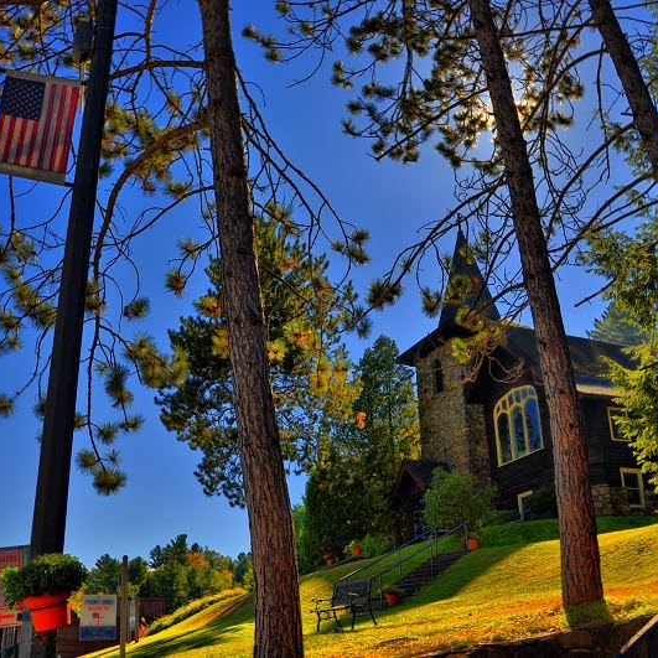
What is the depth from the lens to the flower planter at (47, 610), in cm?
418.8
